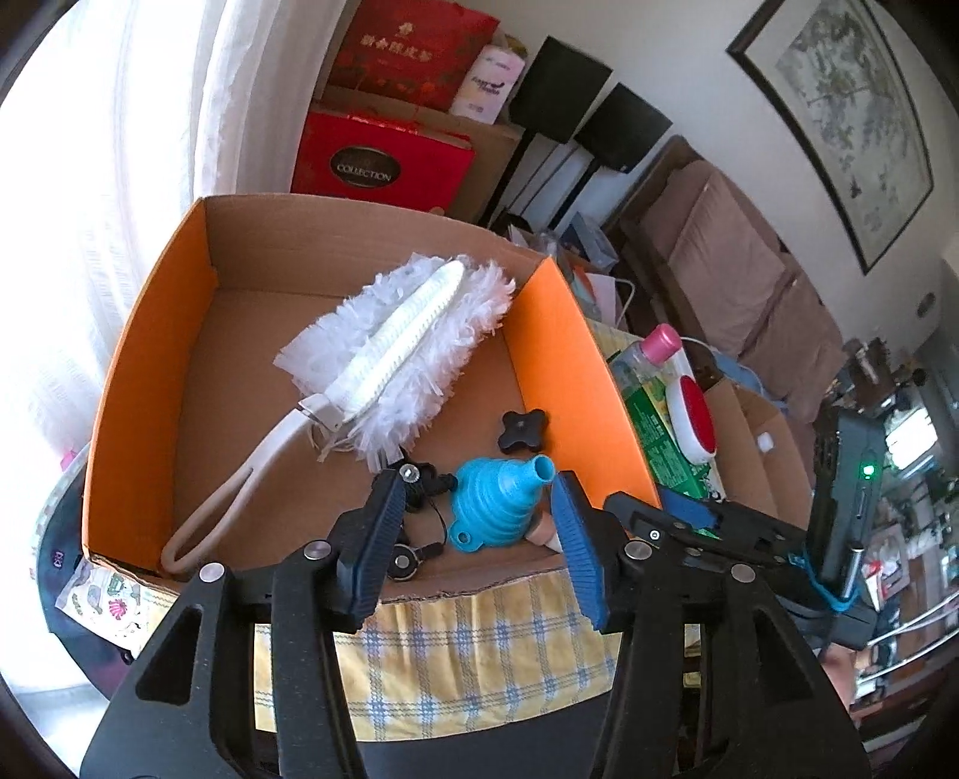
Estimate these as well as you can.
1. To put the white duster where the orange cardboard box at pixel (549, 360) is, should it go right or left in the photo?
right
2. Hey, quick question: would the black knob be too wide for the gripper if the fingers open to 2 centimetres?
yes
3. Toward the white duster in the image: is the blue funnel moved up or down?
up
